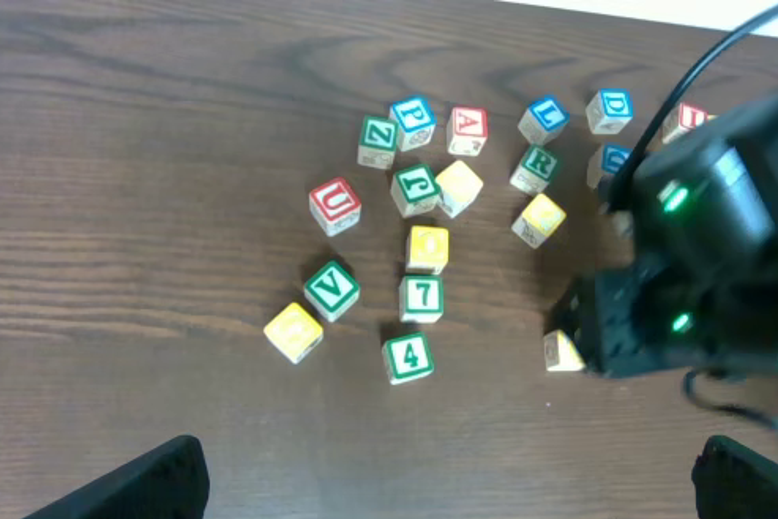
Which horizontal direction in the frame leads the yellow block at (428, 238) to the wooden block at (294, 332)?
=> Left.
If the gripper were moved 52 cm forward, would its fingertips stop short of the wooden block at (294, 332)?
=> No.
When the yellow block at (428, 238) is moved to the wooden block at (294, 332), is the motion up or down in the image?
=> Down.
